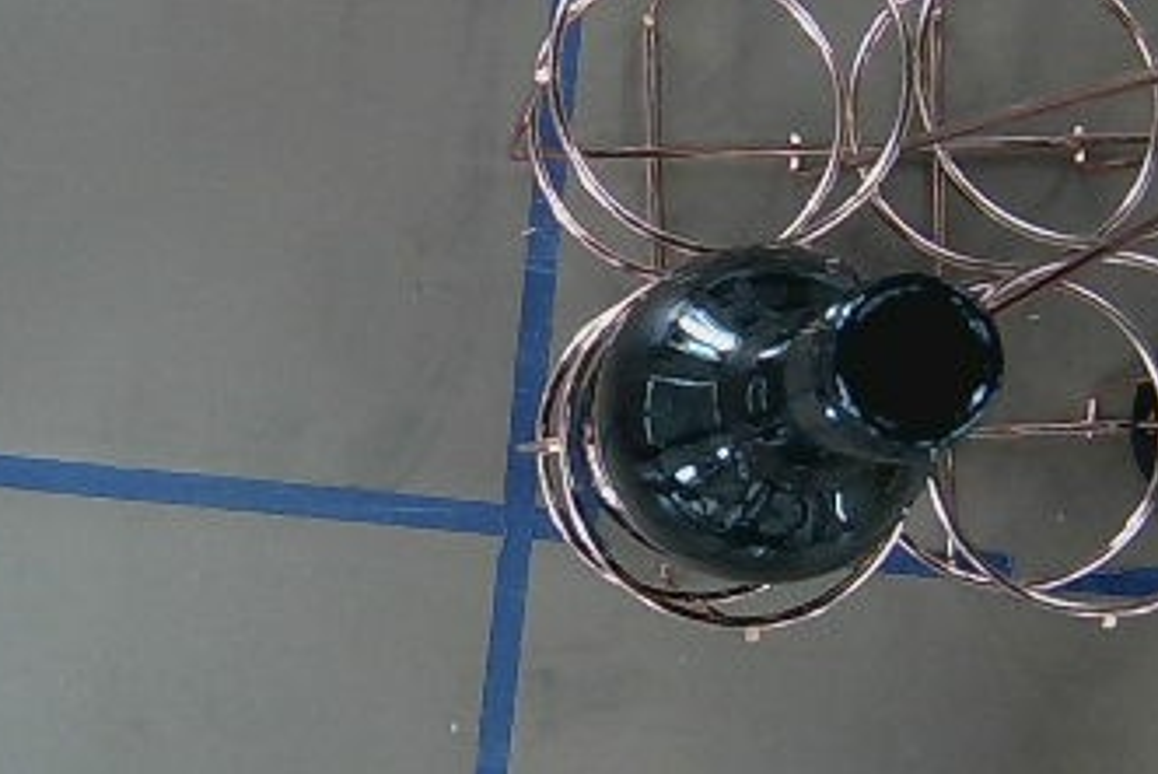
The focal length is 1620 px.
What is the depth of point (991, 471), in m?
0.49
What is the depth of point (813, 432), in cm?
25.7
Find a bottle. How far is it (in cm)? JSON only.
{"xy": [820, 376], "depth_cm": 24.3}
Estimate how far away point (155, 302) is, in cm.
48.7
